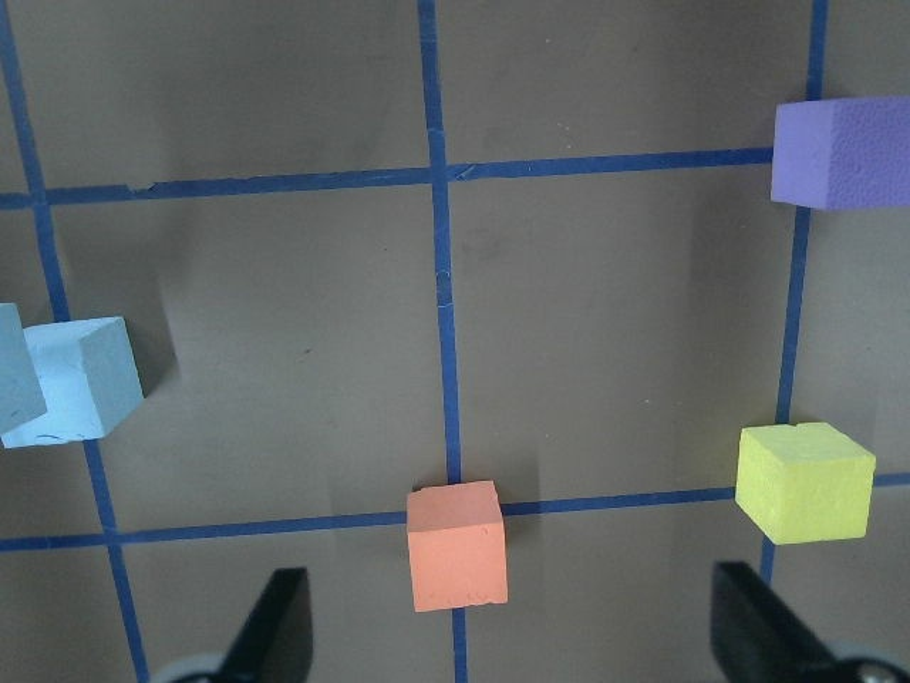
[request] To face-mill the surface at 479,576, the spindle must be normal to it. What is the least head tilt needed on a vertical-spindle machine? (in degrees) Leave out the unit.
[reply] 1
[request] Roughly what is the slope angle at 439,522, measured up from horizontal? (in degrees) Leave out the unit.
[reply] 87
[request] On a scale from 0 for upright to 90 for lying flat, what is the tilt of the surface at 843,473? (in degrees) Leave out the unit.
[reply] 85
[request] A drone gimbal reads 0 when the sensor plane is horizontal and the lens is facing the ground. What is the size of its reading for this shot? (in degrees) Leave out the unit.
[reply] 17
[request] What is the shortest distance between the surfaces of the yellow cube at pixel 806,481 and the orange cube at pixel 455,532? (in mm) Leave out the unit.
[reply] 173
